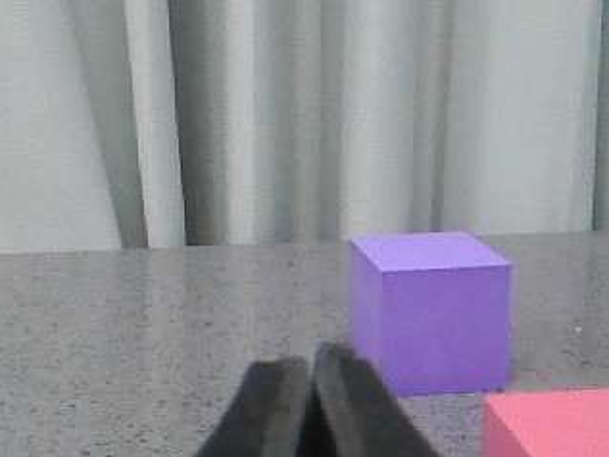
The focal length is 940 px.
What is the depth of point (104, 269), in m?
0.620
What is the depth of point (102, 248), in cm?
66.9
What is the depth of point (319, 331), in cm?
50.9
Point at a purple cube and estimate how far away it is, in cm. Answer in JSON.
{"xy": [427, 292], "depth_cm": 41.5}
